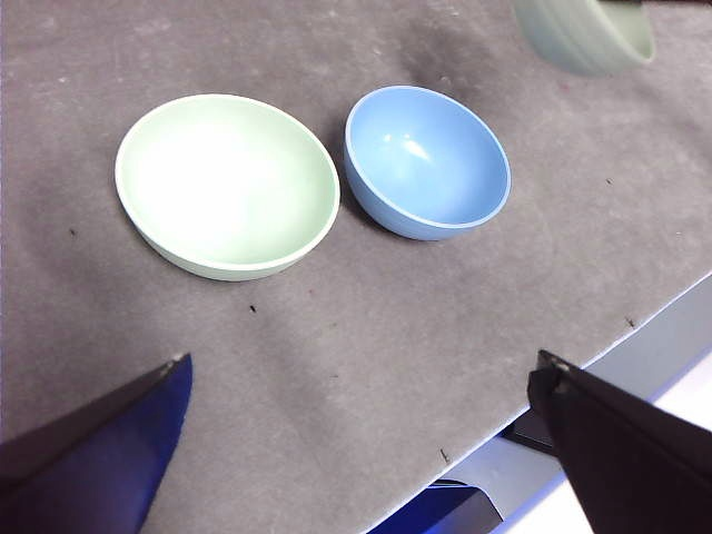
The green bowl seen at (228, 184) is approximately 137 mm in width.
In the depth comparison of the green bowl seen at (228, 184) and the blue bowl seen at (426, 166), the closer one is the green bowl.
